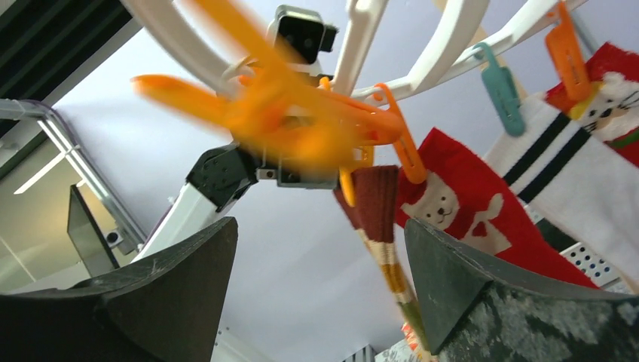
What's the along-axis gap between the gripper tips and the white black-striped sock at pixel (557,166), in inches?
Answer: About 3.3 inches, forward only.
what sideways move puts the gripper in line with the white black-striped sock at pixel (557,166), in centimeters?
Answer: About 17.7 centimeters right, I think.
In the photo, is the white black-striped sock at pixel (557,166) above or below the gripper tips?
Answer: The white black-striped sock at pixel (557,166) appears above the gripper tips in the photo.
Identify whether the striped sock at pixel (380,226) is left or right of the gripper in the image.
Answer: Right.
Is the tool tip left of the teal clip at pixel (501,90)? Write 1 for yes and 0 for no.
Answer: 1
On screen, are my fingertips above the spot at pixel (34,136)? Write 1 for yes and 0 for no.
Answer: 0.
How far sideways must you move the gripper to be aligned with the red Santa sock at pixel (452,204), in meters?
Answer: 0.094 meters right or so.
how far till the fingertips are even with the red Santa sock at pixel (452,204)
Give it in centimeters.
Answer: 5.7 centimeters or so.
